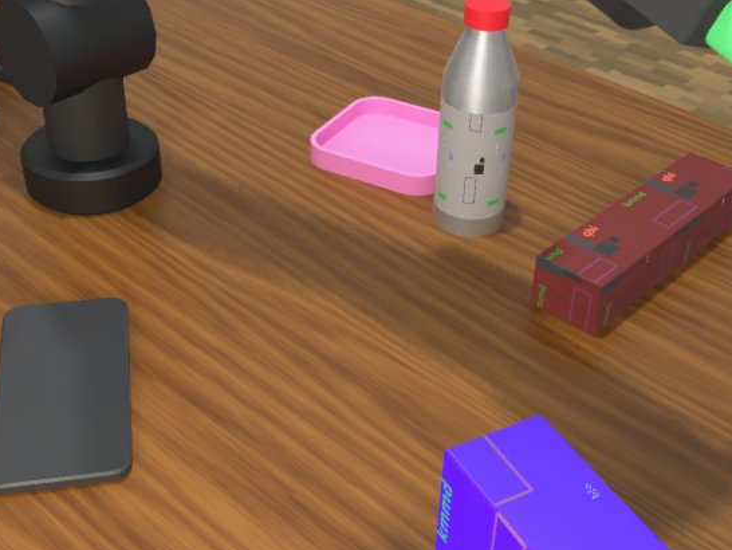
Question: From the camera, how far is pixel (x=701, y=268)? Reply in plain English.
Answer: Around 29.5 inches.

Question: Out of the phone at (x=61, y=397) and the tray at (x=381, y=145), which one is the farther away? Reply in plain English.
Answer: The farther one is the tray.

Question: Okay, the bottle at (x=476, y=122) versus pixel (x=618, y=455): which one's closer to the camera? Reply in plain English.
Answer: Pixel (x=618, y=455).

Question: What is the depth value of the box at (x=637, y=242)? Reply in plain English.
Answer: Somewhere near 27.7 inches.

Question: Which is farther from the spot the photo was taken from, pixel (x=337, y=545) or pixel (x=475, y=130)? Reply in plain English.
Answer: pixel (x=475, y=130)

Question: Calculate the distance from the tray at (x=381, y=145) to the bottle at (x=476, y=122). Reply in plain English.
Answer: Somewhere around 6.6 inches.

